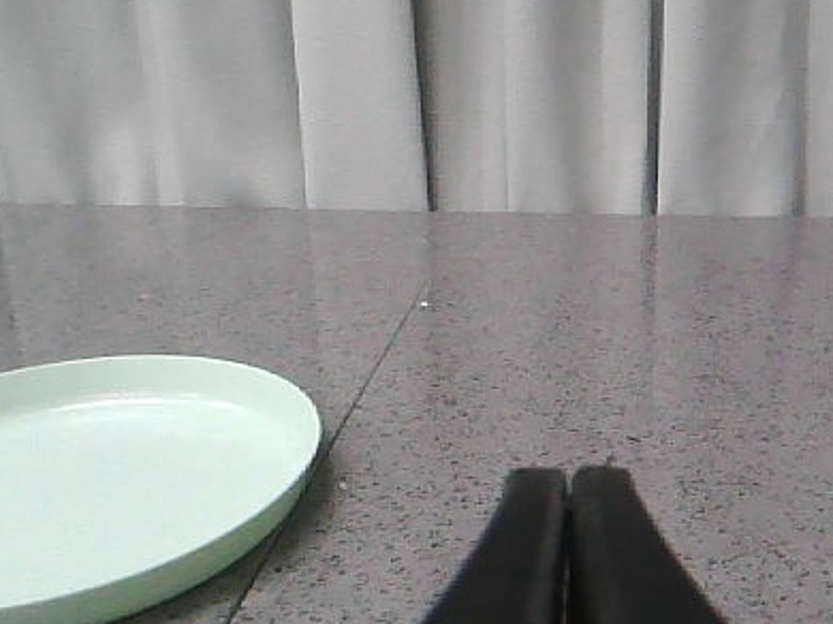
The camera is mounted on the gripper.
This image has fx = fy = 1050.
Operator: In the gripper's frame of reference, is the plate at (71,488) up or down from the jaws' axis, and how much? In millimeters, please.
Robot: down 136 millimetres
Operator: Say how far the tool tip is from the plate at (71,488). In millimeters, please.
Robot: around 318 millimetres
